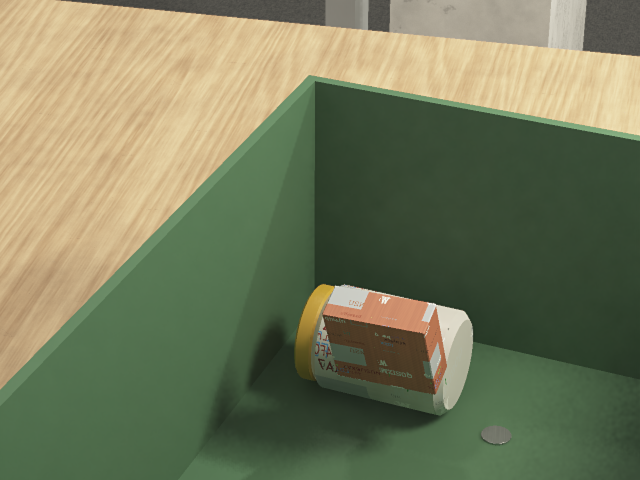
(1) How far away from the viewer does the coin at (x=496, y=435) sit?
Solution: 1.47 m
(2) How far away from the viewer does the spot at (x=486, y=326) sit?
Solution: 1.58 m
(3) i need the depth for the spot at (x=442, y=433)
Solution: 1.48 m
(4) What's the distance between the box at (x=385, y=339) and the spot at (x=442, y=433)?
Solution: 0.12 m
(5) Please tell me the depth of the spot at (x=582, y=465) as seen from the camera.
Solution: 1.44 m
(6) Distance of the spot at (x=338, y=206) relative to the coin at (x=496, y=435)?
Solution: 0.24 m
